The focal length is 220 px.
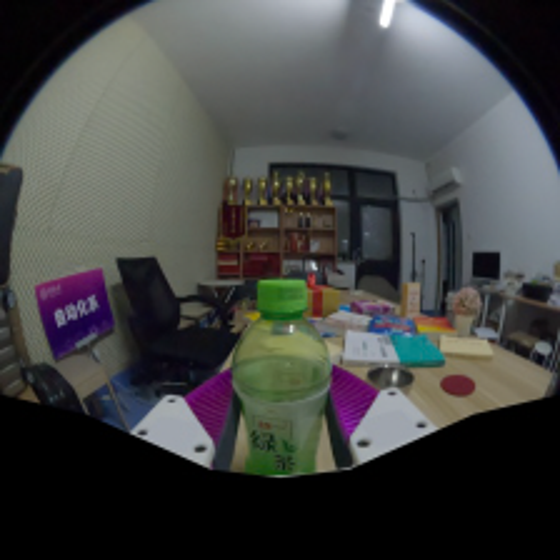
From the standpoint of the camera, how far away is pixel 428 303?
3435 millimetres

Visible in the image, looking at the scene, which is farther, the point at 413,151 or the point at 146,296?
the point at 413,151

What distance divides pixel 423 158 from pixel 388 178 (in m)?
0.962

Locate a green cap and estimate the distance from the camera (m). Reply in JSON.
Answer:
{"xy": [281, 298], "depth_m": 0.104}

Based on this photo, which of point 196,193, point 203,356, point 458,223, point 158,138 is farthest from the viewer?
point 458,223

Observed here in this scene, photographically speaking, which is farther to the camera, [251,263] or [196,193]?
[251,263]

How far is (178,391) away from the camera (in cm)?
117.6

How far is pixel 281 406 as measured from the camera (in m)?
0.092

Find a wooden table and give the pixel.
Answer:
(463,381)

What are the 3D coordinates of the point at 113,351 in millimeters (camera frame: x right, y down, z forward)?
(-1124, 486, 1069)

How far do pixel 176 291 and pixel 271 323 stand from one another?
2129mm

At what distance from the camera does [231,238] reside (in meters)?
3.106

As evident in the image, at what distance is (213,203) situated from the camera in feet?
9.155

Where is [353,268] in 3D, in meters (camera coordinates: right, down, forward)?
(1.158, -0.161, 3.369)

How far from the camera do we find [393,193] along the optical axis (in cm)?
332.8

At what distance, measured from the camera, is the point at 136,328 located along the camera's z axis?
94.4 cm

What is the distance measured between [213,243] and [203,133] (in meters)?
1.529

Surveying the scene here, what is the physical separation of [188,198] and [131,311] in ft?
4.463

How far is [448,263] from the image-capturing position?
3.104 meters
